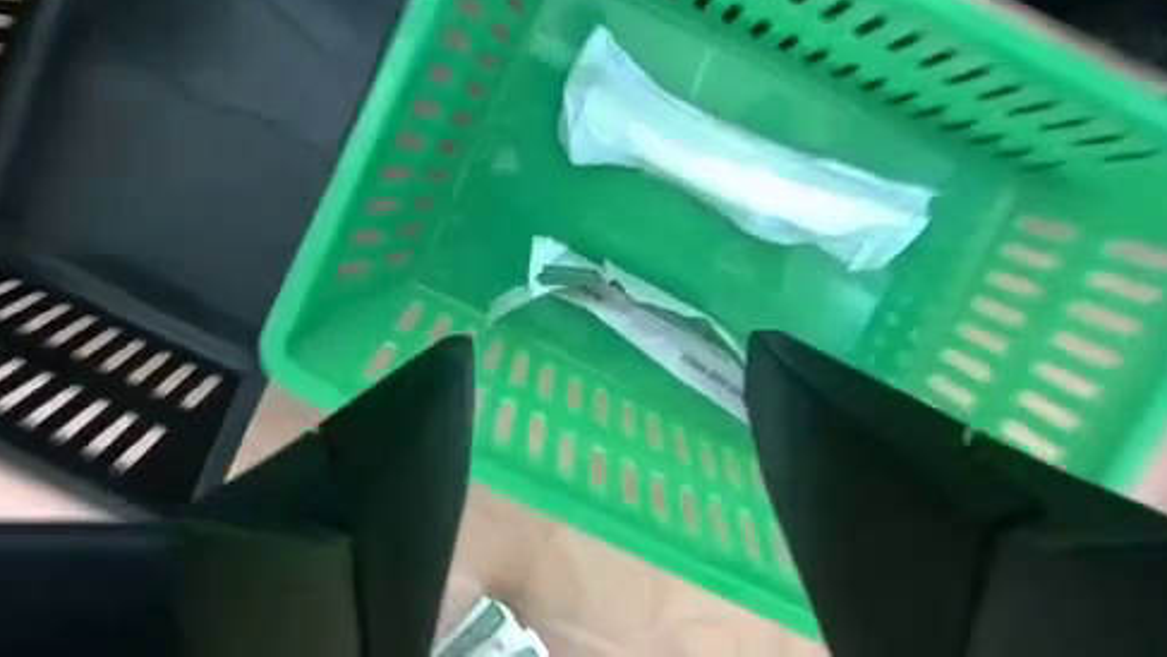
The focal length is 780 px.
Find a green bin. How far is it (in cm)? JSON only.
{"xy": [485, 154], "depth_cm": 18.5}
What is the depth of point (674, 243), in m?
0.187
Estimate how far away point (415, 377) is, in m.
0.088
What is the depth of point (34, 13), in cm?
18.3
